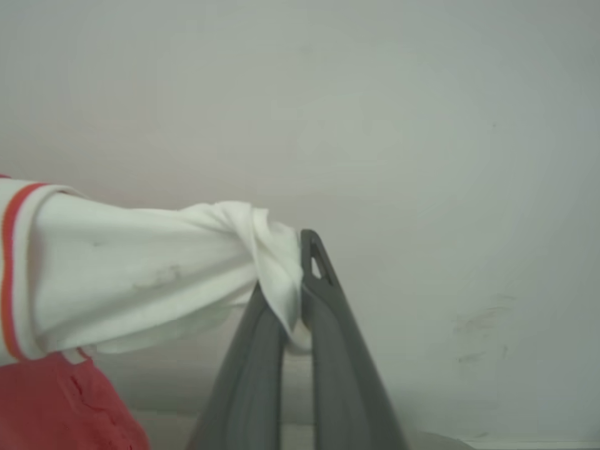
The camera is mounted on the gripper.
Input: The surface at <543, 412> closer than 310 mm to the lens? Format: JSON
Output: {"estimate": false}
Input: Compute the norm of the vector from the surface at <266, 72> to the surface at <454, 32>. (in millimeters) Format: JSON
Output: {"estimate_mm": 182}
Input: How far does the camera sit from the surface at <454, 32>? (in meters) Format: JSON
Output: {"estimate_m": 0.281}
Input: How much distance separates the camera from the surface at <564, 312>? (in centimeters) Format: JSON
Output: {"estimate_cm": 45.5}
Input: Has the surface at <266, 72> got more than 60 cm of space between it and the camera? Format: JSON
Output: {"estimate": false}
